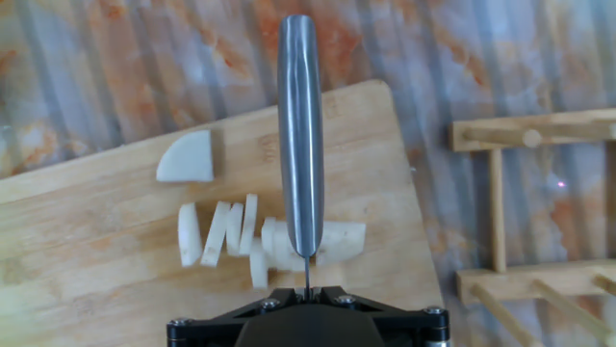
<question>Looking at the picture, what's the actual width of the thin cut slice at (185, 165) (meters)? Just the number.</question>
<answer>0.03</answer>
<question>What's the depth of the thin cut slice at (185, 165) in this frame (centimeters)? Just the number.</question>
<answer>30</answer>
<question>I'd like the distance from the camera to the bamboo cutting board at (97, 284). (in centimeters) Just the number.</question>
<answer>32</answer>
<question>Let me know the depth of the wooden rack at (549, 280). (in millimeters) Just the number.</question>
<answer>319</answer>
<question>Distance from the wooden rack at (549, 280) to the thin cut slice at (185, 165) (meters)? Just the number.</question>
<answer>0.28</answer>
